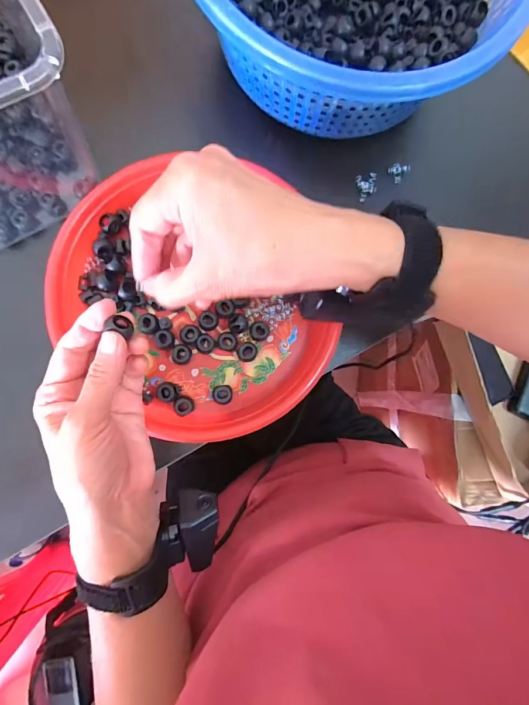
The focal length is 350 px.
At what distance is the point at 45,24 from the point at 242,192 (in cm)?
13.7

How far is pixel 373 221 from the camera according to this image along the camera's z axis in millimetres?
177

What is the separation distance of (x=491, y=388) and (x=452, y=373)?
0.069m

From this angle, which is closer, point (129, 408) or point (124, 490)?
point (124, 490)

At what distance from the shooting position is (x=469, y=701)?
16.6cm

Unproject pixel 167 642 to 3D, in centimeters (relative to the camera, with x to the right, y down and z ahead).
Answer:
(-7.3, 21.7, 26.4)

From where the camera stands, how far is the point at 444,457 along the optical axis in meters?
0.626

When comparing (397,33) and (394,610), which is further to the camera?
(397,33)

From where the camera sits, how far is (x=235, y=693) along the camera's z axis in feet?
0.690

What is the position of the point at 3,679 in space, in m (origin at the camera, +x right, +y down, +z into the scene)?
(-0.702, 0.880, 0.951)

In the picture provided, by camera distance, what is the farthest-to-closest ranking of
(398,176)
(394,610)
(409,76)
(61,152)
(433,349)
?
(433,349) → (398,176) → (61,152) → (409,76) → (394,610)

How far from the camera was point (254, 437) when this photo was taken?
0.458 meters

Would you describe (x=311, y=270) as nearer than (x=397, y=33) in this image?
Yes

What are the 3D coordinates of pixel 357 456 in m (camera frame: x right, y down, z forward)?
(0.103, 0.115, 0.392)

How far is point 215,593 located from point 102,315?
0.260 metres

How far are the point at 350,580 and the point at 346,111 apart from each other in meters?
0.358

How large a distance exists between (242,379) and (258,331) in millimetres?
45

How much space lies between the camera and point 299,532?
29.8 cm

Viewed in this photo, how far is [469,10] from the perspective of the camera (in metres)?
0.303

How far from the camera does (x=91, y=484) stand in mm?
210

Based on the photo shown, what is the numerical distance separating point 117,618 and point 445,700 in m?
0.202

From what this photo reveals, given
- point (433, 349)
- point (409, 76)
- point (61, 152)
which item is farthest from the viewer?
point (433, 349)

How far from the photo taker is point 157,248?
21.6cm
